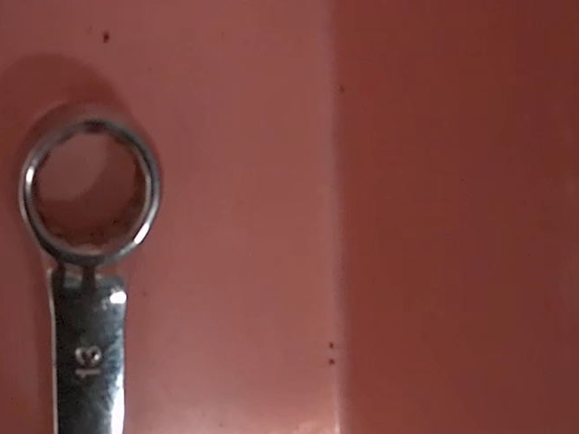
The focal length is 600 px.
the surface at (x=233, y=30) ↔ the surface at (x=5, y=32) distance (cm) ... 3.2
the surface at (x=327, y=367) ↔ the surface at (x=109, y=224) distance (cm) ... 4.4
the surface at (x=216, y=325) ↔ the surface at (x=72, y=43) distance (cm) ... 4.6
